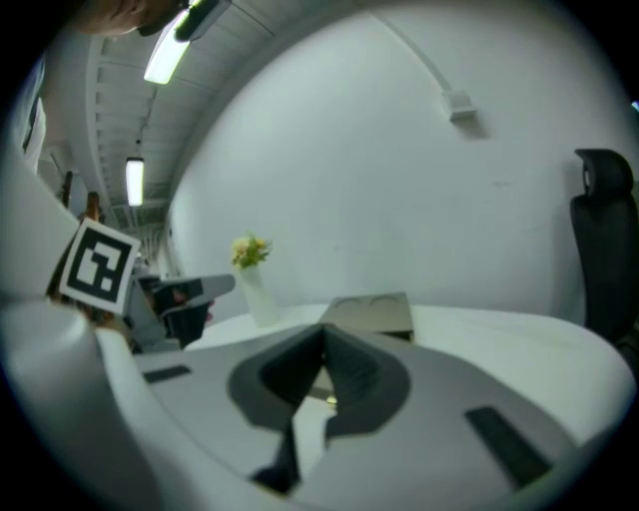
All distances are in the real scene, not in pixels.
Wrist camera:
The segment joining the point at (238, 224) and the point at (247, 316) has a length of 55 centimetres.
The distance between the lens and the point at (244, 200) is 78 centimetres.
The vector from the point at (244, 200) to the point at (333, 186) has a length of 56 centimetres.
Seen from the camera, the point at (314, 238) lies further off than the point at (379, 281) by about 10 centimetres.
The distance between the lens and the point at (238, 224) is 84 centimetres.
